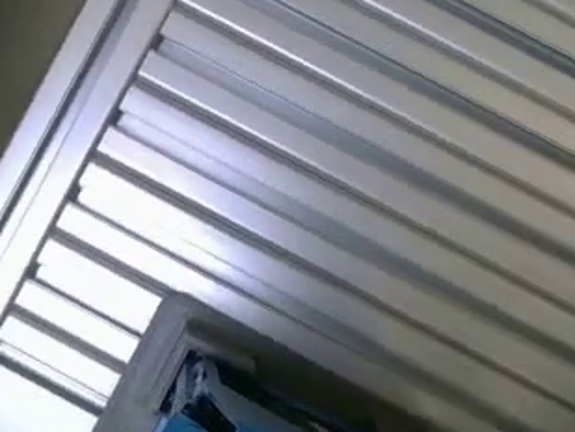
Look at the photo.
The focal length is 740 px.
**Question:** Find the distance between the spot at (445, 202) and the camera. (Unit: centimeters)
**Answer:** 34.6 centimeters

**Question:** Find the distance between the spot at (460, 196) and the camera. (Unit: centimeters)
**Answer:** 34.6 centimeters

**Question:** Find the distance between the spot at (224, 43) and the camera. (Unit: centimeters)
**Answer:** 34.0 centimeters

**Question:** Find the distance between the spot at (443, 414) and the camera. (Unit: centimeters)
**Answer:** 34.1 centimeters

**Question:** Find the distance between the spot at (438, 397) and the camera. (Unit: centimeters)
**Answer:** 34.1 centimeters

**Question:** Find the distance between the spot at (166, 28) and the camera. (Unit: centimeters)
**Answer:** 33.8 centimeters

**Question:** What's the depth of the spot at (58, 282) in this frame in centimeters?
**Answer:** 32.7 centimeters

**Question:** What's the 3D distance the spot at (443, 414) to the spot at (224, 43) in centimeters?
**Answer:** 19.7 centimeters

